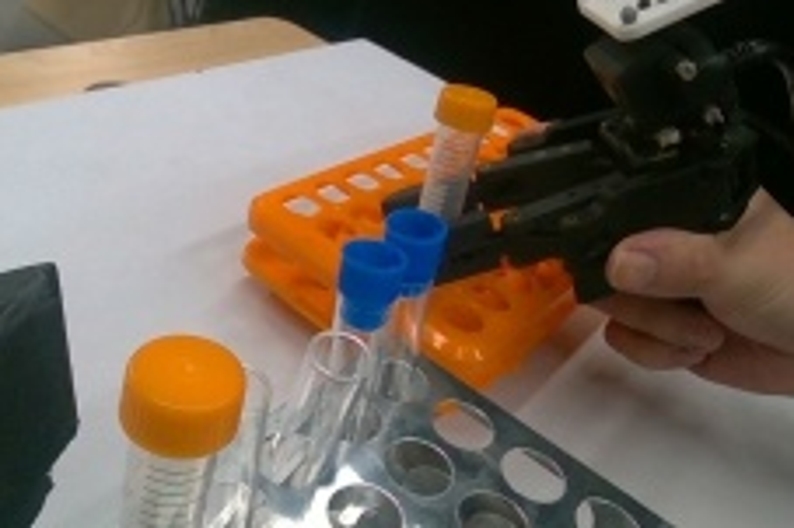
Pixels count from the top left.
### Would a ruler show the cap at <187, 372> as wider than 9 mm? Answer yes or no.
yes

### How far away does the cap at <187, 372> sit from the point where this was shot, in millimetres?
129 mm

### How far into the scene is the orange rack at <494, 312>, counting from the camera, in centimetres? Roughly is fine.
31 cm

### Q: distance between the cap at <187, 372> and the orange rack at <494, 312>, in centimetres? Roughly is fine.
20 cm

